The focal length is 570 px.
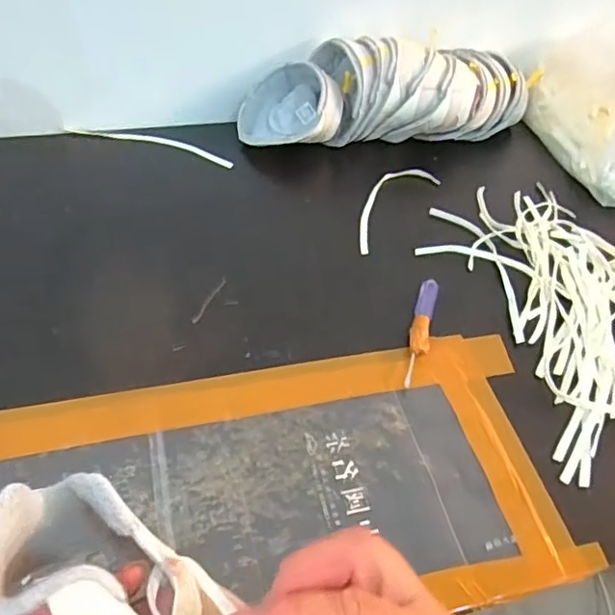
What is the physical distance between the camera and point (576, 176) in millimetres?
694

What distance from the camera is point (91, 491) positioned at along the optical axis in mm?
248

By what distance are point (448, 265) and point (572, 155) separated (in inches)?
10.62

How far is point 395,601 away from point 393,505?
7.05 inches

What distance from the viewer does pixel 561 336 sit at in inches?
20.40

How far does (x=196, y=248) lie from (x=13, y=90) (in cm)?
28.8

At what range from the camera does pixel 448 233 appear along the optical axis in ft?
2.006

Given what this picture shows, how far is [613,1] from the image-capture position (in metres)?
0.745

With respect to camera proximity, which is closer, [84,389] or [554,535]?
[554,535]

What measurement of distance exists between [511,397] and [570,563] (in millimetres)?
135

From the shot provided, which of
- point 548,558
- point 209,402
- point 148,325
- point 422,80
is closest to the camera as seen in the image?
point 548,558

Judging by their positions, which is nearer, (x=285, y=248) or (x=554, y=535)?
(x=554, y=535)

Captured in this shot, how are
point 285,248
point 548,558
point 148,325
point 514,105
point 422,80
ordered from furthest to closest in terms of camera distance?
1. point 514,105
2. point 422,80
3. point 285,248
4. point 148,325
5. point 548,558

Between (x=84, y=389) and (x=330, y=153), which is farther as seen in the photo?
(x=330, y=153)

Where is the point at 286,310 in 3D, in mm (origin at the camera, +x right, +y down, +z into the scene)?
(-19, 3, 511)

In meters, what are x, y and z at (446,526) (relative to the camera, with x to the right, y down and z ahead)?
(0.096, 0.151, 0.393)

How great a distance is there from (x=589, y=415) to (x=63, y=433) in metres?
0.407

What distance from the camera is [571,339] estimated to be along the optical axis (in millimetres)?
516

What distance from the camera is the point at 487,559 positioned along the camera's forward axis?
379 mm

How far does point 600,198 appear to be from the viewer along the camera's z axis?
2.207 feet

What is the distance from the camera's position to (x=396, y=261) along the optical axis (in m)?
0.571

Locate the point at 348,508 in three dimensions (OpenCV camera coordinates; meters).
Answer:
(0.028, 0.139, 0.396)

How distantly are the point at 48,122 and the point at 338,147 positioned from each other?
1.119ft
